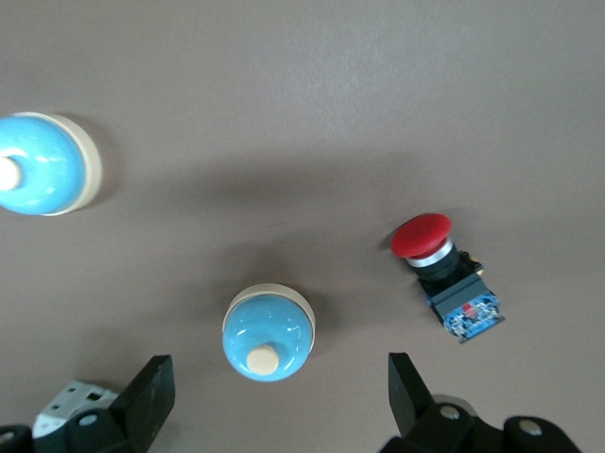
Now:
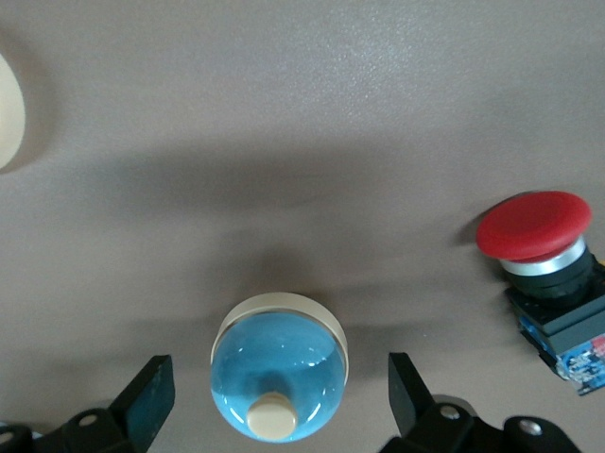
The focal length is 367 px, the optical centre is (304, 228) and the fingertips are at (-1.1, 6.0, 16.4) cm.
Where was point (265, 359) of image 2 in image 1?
[258, 324]
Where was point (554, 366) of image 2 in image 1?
[443, 325]
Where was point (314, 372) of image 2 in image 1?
[290, 333]
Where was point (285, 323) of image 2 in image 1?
[272, 302]
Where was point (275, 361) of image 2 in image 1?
[265, 326]
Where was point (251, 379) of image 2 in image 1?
[250, 337]
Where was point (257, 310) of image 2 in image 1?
[253, 295]
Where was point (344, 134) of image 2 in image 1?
[311, 162]
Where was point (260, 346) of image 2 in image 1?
[255, 317]
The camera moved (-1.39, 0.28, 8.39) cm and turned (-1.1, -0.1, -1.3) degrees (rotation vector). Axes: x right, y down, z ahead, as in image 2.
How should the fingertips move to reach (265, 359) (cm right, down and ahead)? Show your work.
In image 1: (258, 324)
Lens distortion: small
With the camera's turn undone = (258, 324) rotated by (1.1, 0.1, 1.3) degrees = (257, 315)
Shift in y = 315 − 359 = -44 px
Pixels from centre = 315 − 228 = 87 px
Depth = (focal length × move down − pixels from centre × move ahead) ÷ shift = (367 × 0.28 − 87 × 8.39) ÷ (-44) = (102.76 − 729.93) ÷ (-44) = -627.17 ÷ (-44) = 14.3 cm
Right of the camera = (x − centre x) × depth ÷ focal length = (265 − 304) × 14.3 ÷ 367 = -1.5 cm
Down from the camera = (y − centre y) × depth ÷ focal length = (359 − 228) × 14.3 ÷ 367 = 5.1 cm
Offset = (right, down, depth) − fingertips = (-1.5, 5.1, 14.3) − (-1.1, 6.0, 16.4) = (-0.4, -0.9, -2.1) cm
Is that point where the fingertips would close? maybe
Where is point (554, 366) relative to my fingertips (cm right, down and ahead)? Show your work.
In image 1: (443, 325)
Lens distortion: small
With the camera's turn undone = (443, 325) rotated by (1.1, 0.1, 1.3) degrees = (441, 321)
Shift in x = 441 − 554 = -113 px
Pixels from centre = 441 − 304 = 137 px
Depth = (focal length × move right − pixels from centre × move ahead) ÷ shift = (367 × (-1.39) − 137 × 8.39) ÷ (-113) = (-510.13 − 1149.43) ÷ (-113) = -1659.56 ÷ (-113) = 14.7 cm
Right of the camera = (x − centre x) × depth ÷ focal length = (554 − 304) × 14.7 ÷ 367 = 10.0 cm
Down from the camera = (y − centre y) × depth ÷ focal length = (366 − 228) × 14.7 ÷ 367 = 5.5 cm
Offset = (right, down, depth) − fingertips = (10.0, 5.5, 14.7) − (-1.1, 6.0, 16.4) = (11.1, -0.5, -1.7) cm
Is that point where the fingertips would close? no
